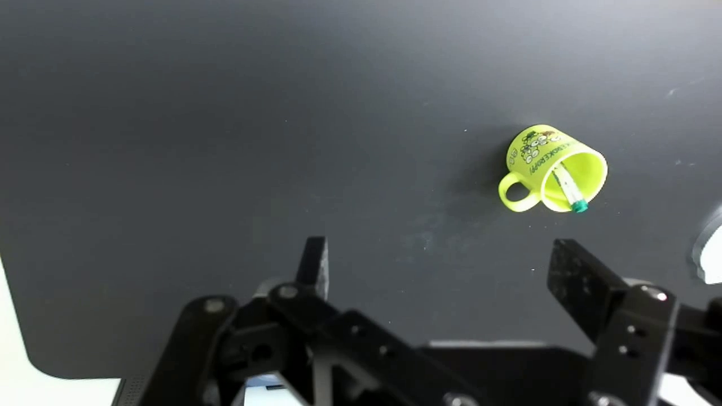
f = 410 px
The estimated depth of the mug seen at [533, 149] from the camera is 54.1 cm.
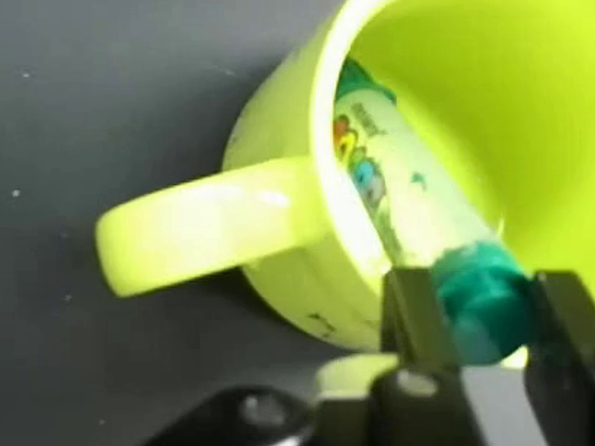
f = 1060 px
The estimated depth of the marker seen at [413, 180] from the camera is 21.3 cm.
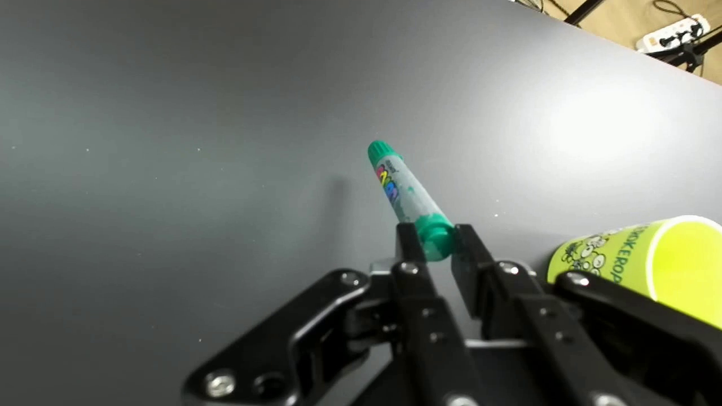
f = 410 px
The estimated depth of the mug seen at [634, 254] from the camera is 27.5 cm.
